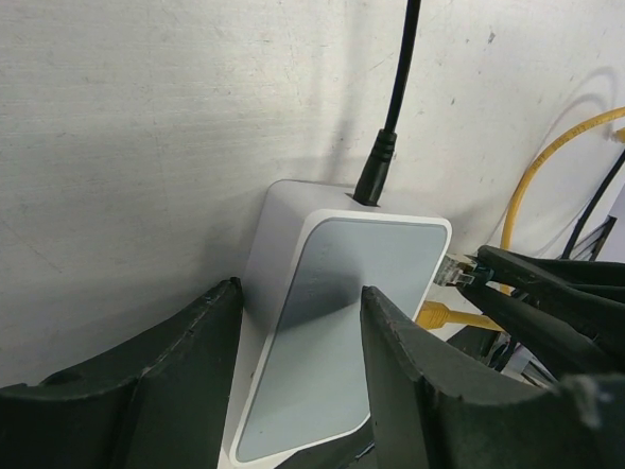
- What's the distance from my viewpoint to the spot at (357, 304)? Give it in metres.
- 0.156 metres from the camera.
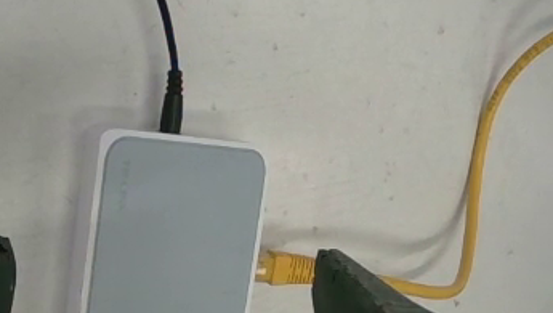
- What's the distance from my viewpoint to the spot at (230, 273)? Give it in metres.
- 0.271 metres from the camera.
